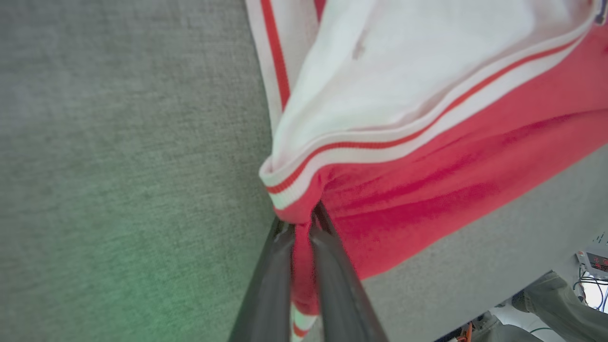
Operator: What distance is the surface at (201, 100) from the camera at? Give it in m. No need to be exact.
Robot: ~0.07 meters.
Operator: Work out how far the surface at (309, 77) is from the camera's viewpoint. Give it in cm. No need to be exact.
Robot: ~7 centimeters.
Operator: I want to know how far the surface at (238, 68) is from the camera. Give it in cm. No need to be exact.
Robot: ~7 centimeters.
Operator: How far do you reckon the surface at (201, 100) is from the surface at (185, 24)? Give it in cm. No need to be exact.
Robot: ~2 centimeters.
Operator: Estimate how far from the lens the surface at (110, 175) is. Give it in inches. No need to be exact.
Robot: ~3 inches.
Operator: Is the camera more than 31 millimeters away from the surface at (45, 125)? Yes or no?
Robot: Yes.
